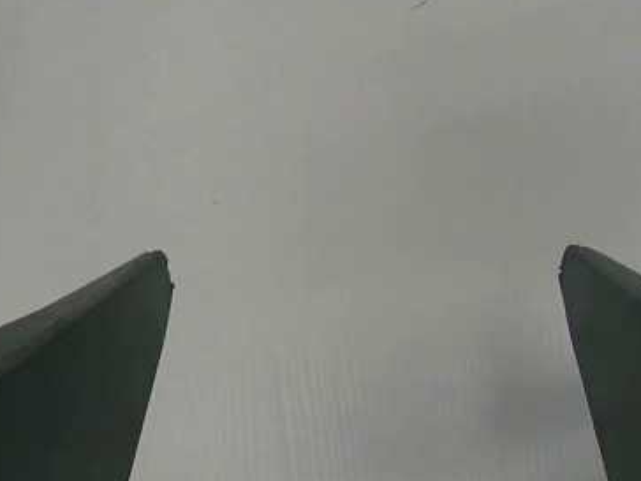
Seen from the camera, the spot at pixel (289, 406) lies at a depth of 0.355 m.
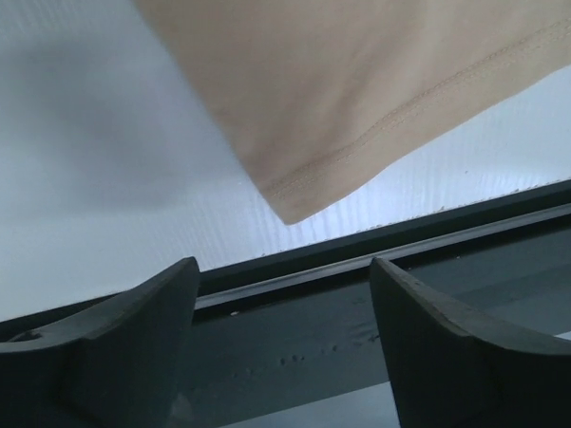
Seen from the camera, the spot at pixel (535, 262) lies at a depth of 0.243 m.
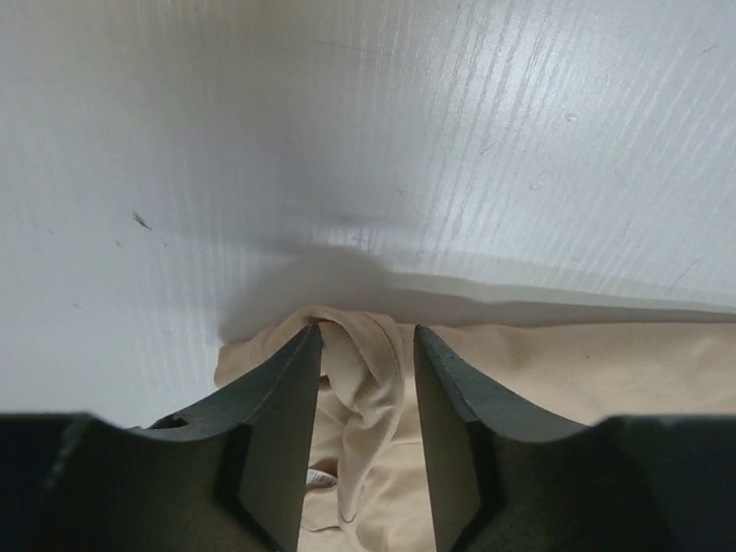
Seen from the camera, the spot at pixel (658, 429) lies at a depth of 0.033 m.
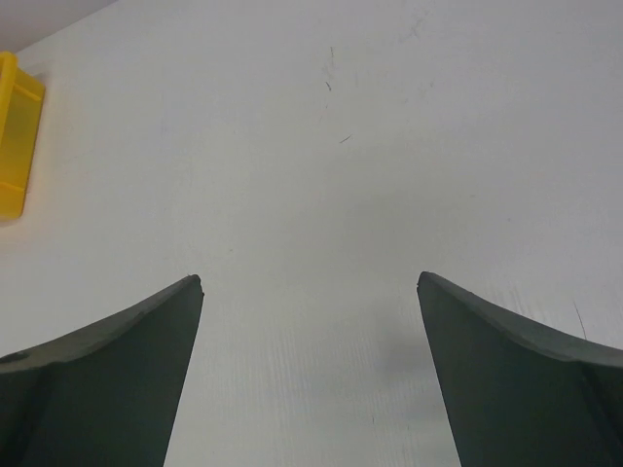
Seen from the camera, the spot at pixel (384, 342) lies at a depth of 0.316 m.
